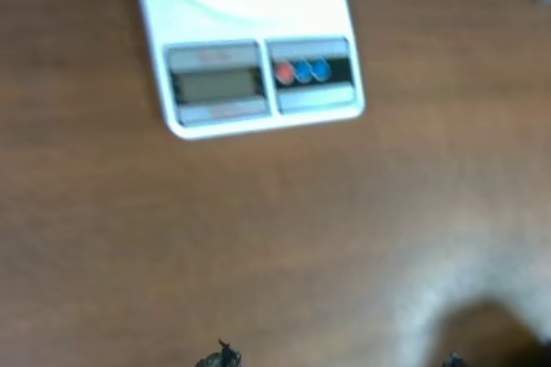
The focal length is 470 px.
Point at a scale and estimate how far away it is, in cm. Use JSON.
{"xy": [249, 22], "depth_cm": 34.1}
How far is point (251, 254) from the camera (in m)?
0.353
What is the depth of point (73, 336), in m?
0.305
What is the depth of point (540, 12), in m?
0.482
